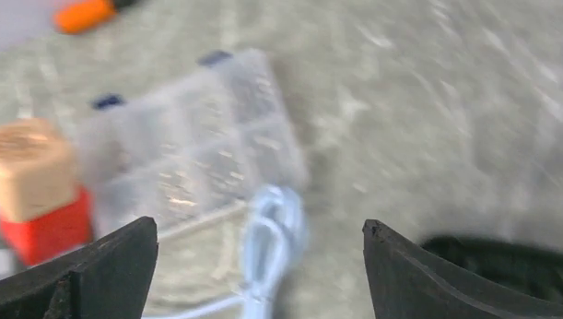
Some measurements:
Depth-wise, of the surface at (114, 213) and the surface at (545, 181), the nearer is the surface at (545, 181).
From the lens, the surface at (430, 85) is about 0.373 metres away.
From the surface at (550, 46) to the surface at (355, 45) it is 0.170 metres.
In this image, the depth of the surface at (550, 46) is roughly 0.359 metres.
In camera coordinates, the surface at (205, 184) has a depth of 0.398 metres.
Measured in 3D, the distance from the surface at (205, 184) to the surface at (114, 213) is 0.104 metres.
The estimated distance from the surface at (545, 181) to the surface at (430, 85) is 0.127 metres.
